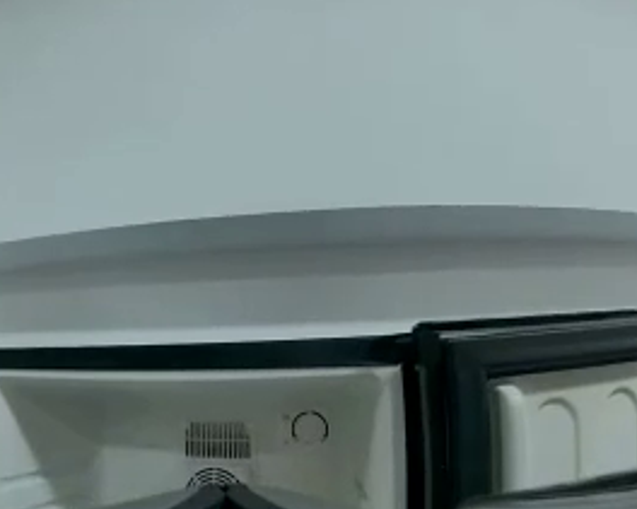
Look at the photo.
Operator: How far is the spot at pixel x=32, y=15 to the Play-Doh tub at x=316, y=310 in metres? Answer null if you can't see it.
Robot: null
